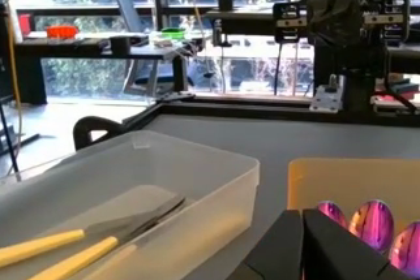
Along the approach direction, how far must the gripper still advance to reach the knives at pixel x=34, y=252?
22.7 cm
In the gripper's frame of reference, is the knives at pixel x=34, y=252 up or down from the jaws' axis, and how much?
Down by 15.8 cm
